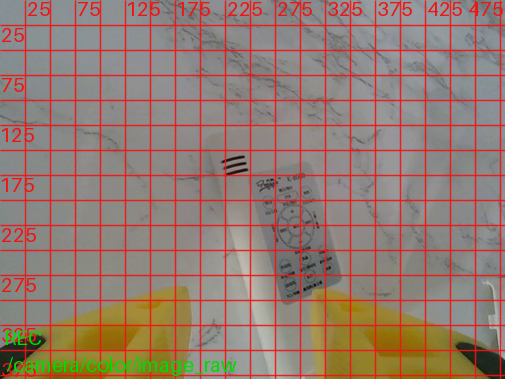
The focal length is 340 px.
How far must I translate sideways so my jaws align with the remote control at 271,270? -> That's 8 millimeters right.
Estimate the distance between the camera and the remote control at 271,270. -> 151 millimeters.
